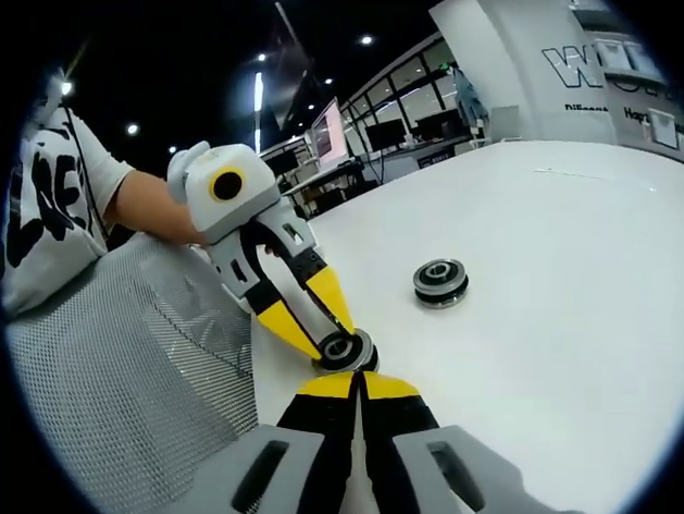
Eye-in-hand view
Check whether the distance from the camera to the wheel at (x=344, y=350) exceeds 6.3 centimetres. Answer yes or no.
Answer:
Yes
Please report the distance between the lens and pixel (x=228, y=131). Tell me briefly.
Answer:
In camera coordinates, pixel (x=228, y=131) has a depth of 285.8 centimetres.
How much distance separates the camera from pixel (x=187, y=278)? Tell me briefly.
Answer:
The camera's distance to pixel (x=187, y=278) comes out to 24.7 centimetres.
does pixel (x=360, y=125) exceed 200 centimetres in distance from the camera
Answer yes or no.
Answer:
Yes
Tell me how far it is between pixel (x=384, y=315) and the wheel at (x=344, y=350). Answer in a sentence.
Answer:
A straight line from pixel (x=384, y=315) to the wheel at (x=344, y=350) would be 5.5 centimetres long.
